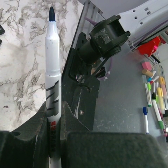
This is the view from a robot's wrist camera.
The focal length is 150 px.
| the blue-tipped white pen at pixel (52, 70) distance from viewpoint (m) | 0.085 |
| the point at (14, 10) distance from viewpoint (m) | 0.375 |
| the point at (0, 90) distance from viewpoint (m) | 0.279 |
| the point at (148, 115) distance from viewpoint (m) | 0.620 |
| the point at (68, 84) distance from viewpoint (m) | 0.405 |
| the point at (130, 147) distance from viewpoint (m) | 0.034 |
